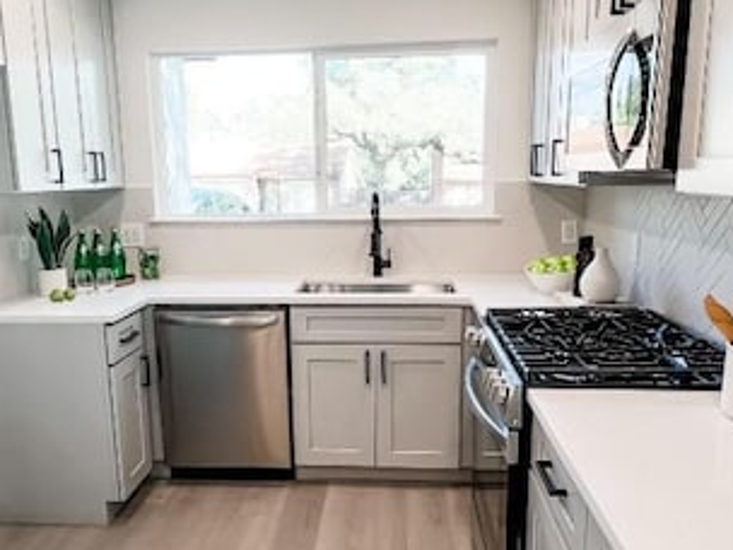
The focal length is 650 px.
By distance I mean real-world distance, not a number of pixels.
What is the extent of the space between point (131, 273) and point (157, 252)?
0.18 meters

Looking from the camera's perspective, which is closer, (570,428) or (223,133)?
(570,428)

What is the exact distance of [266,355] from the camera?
297cm

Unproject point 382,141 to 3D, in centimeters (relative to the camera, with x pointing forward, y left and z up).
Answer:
(349, -7, 71)

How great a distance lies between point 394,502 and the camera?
2.92 m

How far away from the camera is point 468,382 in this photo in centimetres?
227

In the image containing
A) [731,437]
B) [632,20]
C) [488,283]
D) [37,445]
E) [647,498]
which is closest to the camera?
[647,498]

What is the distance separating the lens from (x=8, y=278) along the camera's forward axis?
2.91 meters

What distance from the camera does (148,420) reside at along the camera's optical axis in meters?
2.96

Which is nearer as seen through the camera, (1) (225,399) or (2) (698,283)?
(2) (698,283)

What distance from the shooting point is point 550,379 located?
1.62 m

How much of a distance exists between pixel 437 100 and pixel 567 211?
0.89m

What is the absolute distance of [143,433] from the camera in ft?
9.54

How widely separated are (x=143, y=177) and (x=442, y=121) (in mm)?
1638

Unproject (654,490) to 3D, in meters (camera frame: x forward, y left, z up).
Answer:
(1.09, -0.48, -0.36)

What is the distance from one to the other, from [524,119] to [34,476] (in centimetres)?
284

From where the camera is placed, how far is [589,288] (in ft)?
8.92

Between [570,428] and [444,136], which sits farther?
[444,136]

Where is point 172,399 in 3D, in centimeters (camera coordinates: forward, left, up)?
(301, 91, -58)

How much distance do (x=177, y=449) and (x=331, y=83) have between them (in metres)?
2.02

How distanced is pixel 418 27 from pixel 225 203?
1371mm

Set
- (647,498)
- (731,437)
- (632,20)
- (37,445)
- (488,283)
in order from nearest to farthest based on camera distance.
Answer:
(647,498), (731,437), (632,20), (37,445), (488,283)

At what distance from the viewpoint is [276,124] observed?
3509 millimetres
